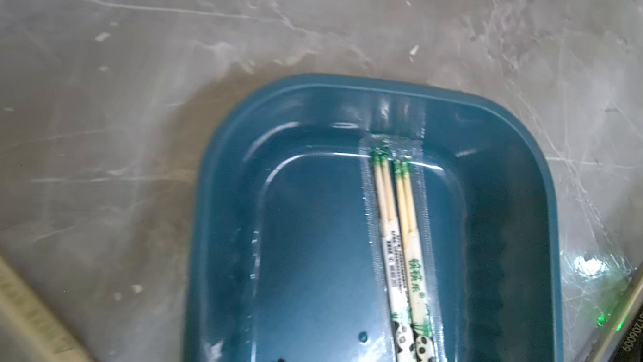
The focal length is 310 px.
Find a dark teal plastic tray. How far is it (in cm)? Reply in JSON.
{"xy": [221, 245], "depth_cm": 14.0}
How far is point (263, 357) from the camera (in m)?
0.172
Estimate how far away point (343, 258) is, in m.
0.189
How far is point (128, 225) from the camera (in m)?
0.166
